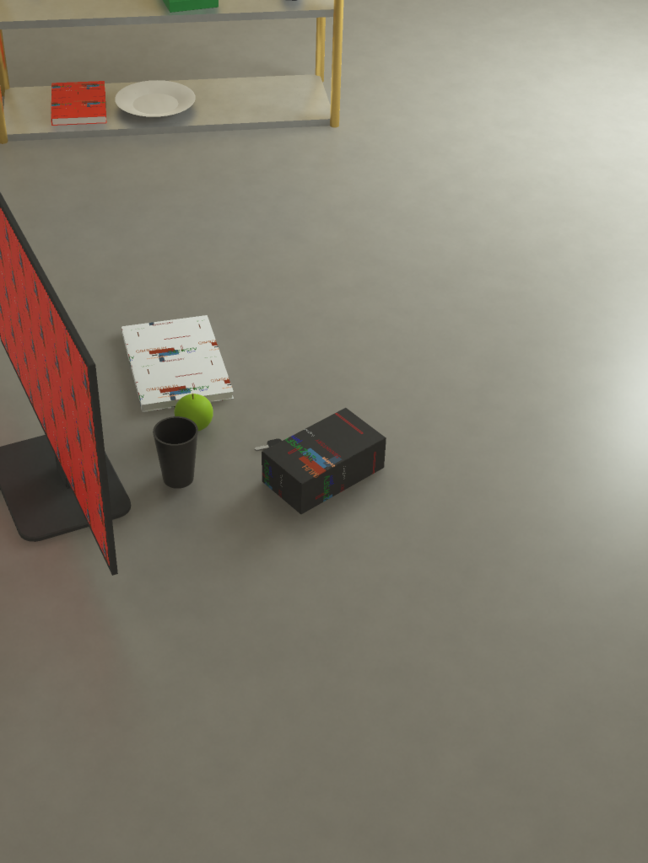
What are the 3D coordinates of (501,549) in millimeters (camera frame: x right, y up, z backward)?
(259, -173, -1945)

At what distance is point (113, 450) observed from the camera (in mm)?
2090

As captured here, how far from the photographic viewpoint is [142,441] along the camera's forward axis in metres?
2.109

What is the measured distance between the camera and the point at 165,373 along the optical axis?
7.274ft

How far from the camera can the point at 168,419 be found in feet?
6.576

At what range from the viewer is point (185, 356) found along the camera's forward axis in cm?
225.4

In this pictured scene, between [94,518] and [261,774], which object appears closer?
[261,774]

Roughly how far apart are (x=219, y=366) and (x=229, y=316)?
16.7 cm

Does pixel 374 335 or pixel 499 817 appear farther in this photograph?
pixel 374 335

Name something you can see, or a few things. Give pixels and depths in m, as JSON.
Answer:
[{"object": "monitor", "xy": [57, 408], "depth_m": 1.830}, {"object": "box", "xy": [323, 460], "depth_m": 1.990}]

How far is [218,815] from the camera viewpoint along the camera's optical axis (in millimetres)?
1592

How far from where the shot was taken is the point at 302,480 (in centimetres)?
195.5

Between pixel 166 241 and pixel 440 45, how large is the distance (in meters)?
1.094

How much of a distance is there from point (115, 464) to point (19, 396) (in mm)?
240

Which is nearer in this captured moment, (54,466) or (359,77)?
(54,466)

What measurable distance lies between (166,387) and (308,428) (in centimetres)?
28.4

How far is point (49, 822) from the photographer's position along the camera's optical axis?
5.180 feet

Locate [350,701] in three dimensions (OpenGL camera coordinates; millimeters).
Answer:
(34, -351, -1727)
